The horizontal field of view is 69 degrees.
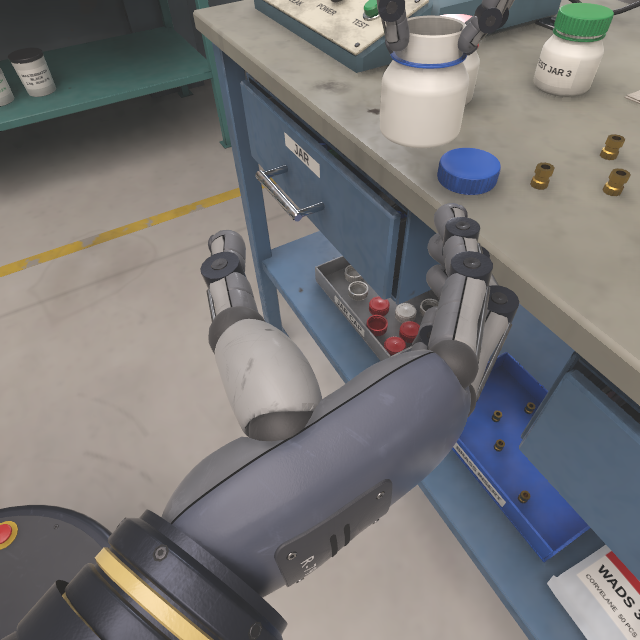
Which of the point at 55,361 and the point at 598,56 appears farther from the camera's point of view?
the point at 55,361

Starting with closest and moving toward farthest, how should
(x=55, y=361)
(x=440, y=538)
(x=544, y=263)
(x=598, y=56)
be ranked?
(x=544, y=263) < (x=598, y=56) < (x=440, y=538) < (x=55, y=361)

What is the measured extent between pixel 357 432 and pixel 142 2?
8.996 ft

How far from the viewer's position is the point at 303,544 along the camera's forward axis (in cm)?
12.9

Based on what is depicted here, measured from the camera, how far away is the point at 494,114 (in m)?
0.502

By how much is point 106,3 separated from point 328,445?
9.107 feet

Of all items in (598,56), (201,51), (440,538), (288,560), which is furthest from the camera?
(201,51)

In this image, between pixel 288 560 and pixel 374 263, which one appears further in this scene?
pixel 374 263

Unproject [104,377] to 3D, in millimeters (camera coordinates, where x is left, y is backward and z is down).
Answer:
(620, -1339, 165)

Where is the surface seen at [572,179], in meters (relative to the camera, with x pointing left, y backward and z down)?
(-0.227, -0.419, -0.126)

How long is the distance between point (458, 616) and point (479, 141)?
910mm

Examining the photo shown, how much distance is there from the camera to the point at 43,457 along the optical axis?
1184 millimetres

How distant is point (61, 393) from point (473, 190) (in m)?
1.287

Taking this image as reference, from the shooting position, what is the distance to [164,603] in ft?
0.359

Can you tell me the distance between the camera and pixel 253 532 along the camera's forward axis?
4.83 inches

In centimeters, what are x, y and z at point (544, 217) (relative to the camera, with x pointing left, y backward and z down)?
(-18.5, -38.5, -8.5)

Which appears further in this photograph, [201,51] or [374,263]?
[201,51]

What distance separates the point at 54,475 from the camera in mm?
1152

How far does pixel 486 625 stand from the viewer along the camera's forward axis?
0.921 m

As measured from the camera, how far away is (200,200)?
1.892 m

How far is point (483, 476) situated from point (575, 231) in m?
0.502

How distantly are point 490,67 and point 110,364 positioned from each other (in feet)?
4.024

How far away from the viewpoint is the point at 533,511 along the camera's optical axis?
737 mm
